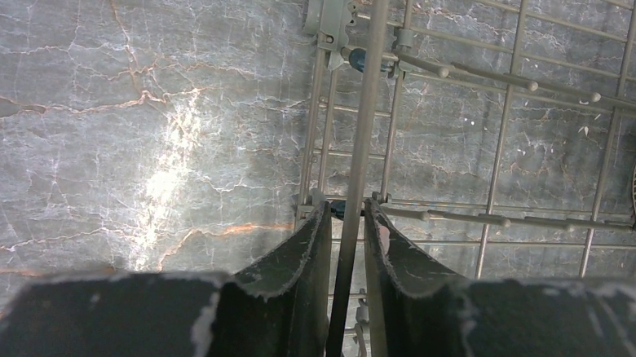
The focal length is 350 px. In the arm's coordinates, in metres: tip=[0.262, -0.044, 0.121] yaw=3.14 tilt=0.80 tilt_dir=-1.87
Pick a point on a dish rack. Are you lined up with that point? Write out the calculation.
Dish rack: at (334, 12)
Where the gripper would land if lowered straight down: (304, 172)
Offset right in the picture ≈ 0.023 m
Offset up in the picture ≈ 0.111 m
Picture right, in the arm's axes = (cos(yaw), sin(yaw)) = (cos(3.14), sin(3.14)) = (-1.000, 0.002)
Picture up, in the arm's axes = (-sin(yaw), cos(yaw)) = (-0.002, -1.000)
Move = offset right × picture right + offset up × picture up = 0.023 × (-1.000, 0.002) + 0.111 × (-0.002, -1.000) = (-0.023, -0.111) m
Target = tip + move = (0.262, -0.044) + (-0.023, -0.111) = (0.239, -0.155) m
Length of the move = √((-0.023)² + (-0.111)²) = 0.113 m
Lined up (within 0.02 m)? 0.113 ≥ 0.02, so no
